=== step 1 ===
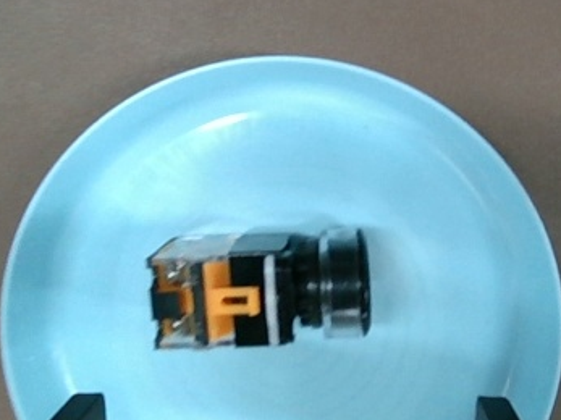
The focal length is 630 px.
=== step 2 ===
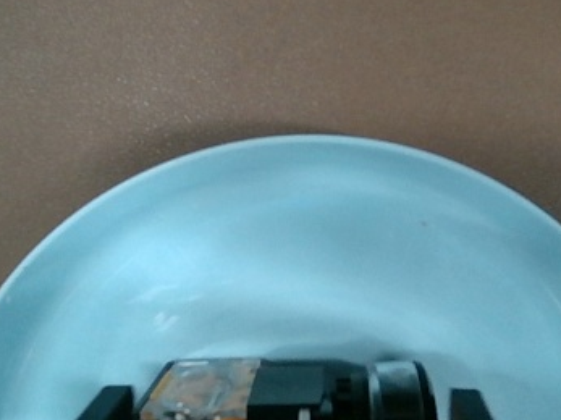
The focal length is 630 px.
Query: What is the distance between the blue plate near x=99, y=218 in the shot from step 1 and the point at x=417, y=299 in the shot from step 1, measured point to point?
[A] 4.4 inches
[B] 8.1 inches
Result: A
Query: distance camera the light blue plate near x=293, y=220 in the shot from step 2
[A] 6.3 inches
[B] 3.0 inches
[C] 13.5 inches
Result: A
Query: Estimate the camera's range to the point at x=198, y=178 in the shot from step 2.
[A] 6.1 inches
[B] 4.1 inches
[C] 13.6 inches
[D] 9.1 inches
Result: A
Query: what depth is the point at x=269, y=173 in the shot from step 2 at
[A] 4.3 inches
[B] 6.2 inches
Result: B
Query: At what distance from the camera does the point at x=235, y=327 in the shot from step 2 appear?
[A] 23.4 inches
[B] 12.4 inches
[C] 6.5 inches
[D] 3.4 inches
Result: C
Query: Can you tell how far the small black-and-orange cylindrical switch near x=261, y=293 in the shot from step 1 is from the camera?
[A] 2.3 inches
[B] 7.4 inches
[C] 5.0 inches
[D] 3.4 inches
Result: B
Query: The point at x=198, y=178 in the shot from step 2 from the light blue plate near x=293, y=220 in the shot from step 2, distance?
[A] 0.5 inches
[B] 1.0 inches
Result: B
